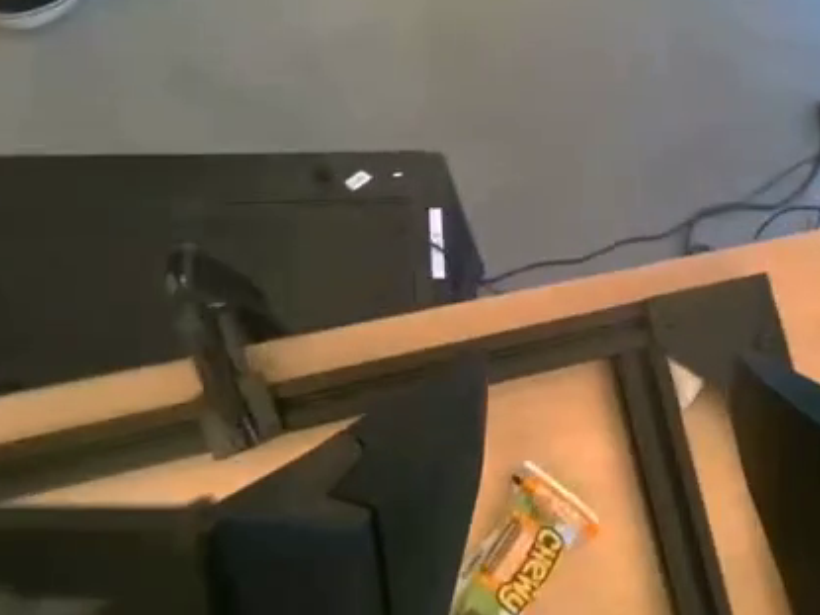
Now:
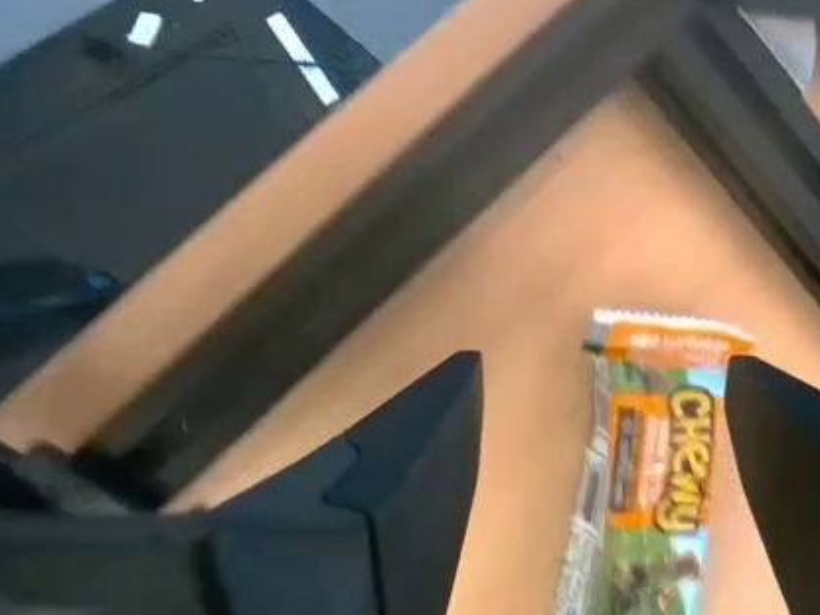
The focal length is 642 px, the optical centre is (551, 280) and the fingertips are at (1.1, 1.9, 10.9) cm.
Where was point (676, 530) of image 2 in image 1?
[506, 607]
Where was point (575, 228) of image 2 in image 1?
[540, 418]
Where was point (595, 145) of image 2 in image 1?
[569, 382]
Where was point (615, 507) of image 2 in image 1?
[483, 568]
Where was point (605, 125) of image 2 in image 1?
[579, 375]
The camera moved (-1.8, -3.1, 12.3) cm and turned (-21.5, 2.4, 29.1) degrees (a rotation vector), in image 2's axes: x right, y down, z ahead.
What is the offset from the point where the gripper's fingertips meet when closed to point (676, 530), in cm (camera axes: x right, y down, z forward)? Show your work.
Match in image 1: (506, 607)
Lens distortion: small
With the camera's turn undone = (506, 607) rotated by (21.5, -2.4, -29.1) degrees = (577, 340)
Shift in y = 340 - 530 = -190 px
Pixels from centre = 340 - 280 = 60 px
Depth = (focal length * move down - pixels from centre * move ahead) / shift = (642 * (-3.1) - 60 * 12.3) / (-190) = (-1990.2 - 738) / (-190) = -2728.2 / (-190) = 14.4 cm
Right of the camera = (x - centre x) * depth / focal length = (676 - 551) * 14.4 / 642 = 2.8 cm
Down from the camera = (y - centre y) * depth / focal length = (530 - 280) * 14.4 / 642 = 5.6 cm
Offset = (right, down, depth) - fingertips = (2.8, 5.6, 14.4) - (1.1, 1.9, 10.9) = (1.7, 3.7, 3.5) cm
Between the fingers? no
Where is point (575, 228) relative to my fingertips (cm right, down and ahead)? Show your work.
Match in image 1: (540, 418)
Lens distortion: small
With the camera's turn undone = (540, 418) rotated by (21.5, -2.4, -29.1) degrees = (522, 179)
Shift in x = 522 - 575 = -53 px
Pixels from centre = 522 - 551 = -29 px
Depth = (focal length * move right - pixels from centre * move ahead) / shift = (642 * (-1.8) - (-29) * 12.3) / (-53) = (-1155.6 - (-356.7)) / (-53) = -798.9 / (-53) = 15.1 cm
Right of the camera = (x - centre x) * depth / focal length = (575 - 551) * 15.1 / 642 = 0.6 cm
Down from the camera = (y - centre y) * depth / focal length = (228 - 280) * 15.1 / 642 = -1.2 cm
Offset = (right, down, depth) - fingertips = (0.6, -1.2, 15.1) - (1.1, 1.9, 10.9) = (-0.5, -3.1, 4.2) cm
Between the fingers? no
